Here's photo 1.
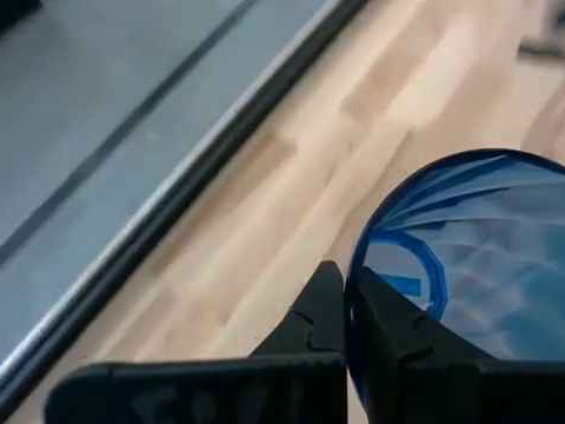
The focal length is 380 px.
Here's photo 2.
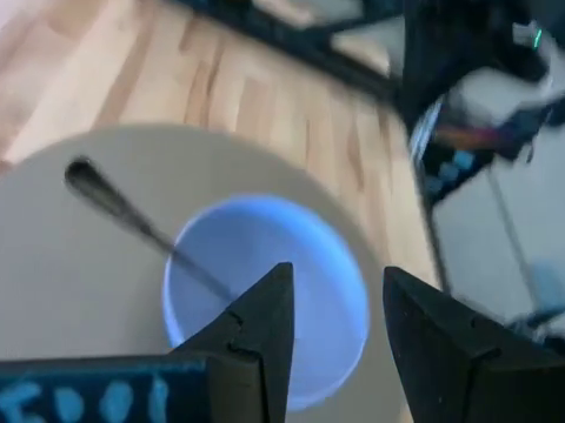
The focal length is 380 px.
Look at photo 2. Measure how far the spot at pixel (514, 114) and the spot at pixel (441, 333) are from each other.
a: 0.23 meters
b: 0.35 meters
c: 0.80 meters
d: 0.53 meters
c
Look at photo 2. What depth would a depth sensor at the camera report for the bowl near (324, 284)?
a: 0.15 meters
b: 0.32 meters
b
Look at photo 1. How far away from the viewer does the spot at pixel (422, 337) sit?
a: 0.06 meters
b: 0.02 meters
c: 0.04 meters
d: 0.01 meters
a
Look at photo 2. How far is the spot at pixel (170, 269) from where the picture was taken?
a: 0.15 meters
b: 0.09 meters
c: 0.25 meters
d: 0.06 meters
c
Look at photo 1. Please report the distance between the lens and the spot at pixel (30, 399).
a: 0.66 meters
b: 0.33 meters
b
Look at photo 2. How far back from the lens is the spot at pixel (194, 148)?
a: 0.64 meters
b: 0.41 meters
b
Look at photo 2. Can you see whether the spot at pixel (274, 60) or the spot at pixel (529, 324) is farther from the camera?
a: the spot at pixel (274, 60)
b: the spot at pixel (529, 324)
b
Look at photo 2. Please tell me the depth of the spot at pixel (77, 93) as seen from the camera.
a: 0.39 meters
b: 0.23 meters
a
